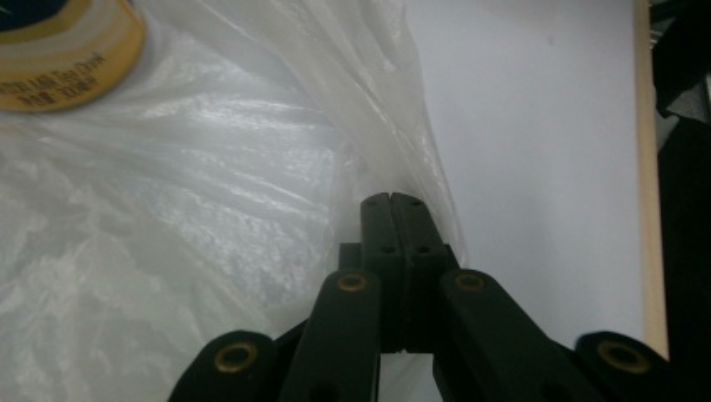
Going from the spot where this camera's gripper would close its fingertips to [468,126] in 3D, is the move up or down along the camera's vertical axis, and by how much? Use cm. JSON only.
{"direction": "up", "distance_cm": 3.5}

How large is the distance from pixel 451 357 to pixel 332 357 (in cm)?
2.7

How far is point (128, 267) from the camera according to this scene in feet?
0.386

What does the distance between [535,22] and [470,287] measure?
0.454ft

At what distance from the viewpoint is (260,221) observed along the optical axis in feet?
0.335

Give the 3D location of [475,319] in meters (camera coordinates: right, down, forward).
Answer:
(0.020, 0.020, 0.061)

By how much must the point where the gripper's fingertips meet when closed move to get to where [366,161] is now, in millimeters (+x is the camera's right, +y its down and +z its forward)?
(-6, -20, 0)

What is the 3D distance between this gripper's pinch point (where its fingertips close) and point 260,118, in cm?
5.3

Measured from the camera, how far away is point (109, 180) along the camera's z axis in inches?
4.75

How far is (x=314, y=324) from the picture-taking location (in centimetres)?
6.1

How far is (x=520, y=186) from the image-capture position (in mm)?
127

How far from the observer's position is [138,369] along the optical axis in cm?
10.8

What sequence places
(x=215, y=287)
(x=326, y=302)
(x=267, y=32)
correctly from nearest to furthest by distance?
(x=326, y=302)
(x=215, y=287)
(x=267, y=32)

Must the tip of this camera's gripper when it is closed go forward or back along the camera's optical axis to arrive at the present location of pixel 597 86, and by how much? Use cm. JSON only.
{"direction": "forward", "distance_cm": 3.3}

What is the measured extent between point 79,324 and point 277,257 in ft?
0.225

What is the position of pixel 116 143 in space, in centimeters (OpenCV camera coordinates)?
(-8.1, -2.0, 12.3)

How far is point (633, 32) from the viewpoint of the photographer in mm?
160

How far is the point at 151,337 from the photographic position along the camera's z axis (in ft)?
0.366

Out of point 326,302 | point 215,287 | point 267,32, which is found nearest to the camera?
point 326,302

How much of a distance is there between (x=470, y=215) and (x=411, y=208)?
33mm

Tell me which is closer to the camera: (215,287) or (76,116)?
(215,287)

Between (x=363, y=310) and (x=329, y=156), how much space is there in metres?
0.062

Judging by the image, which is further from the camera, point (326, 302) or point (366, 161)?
point (366, 161)

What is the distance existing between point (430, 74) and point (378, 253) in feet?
0.288

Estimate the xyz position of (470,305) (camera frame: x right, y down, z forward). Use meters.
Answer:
(0.020, 0.019, 0.064)

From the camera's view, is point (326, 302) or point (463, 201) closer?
point (326, 302)

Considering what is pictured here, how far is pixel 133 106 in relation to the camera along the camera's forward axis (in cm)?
11.5
